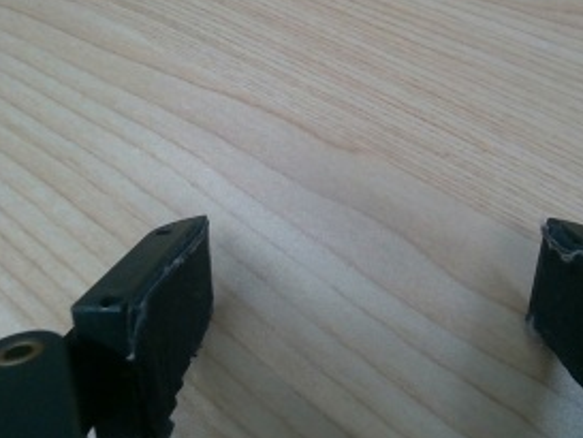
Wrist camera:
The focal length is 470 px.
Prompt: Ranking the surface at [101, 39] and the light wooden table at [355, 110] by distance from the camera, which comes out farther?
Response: the surface at [101, 39]

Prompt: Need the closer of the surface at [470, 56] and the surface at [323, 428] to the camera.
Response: the surface at [323, 428]

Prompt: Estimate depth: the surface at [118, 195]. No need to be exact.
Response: approximately 125 mm

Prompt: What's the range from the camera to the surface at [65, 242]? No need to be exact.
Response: approximately 119 mm

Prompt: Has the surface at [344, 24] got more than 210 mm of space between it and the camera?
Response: no

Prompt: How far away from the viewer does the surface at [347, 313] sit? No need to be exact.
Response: approximately 105 mm

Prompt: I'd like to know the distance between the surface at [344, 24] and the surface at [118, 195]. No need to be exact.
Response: approximately 89 mm

